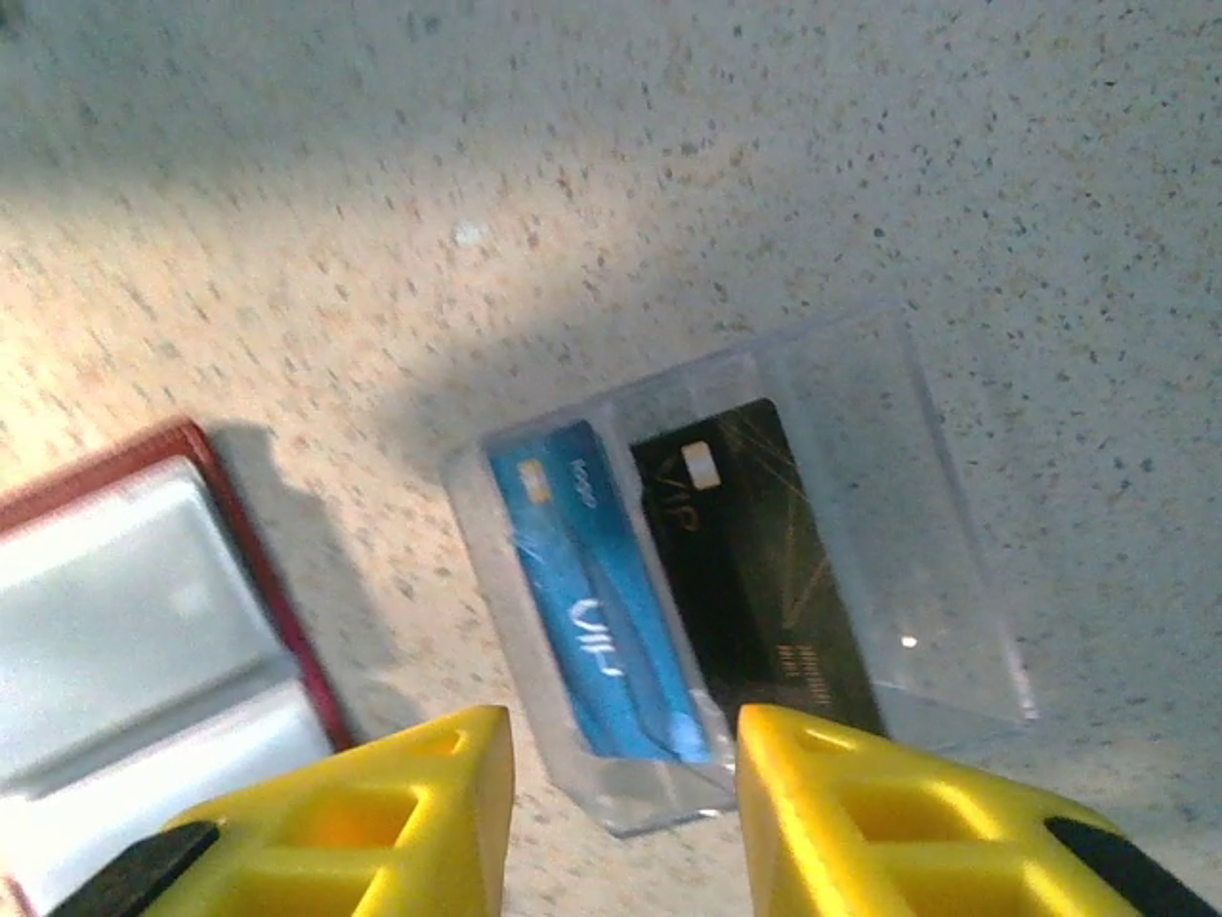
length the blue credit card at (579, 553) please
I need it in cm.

9 cm

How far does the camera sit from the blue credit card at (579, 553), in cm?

19 cm

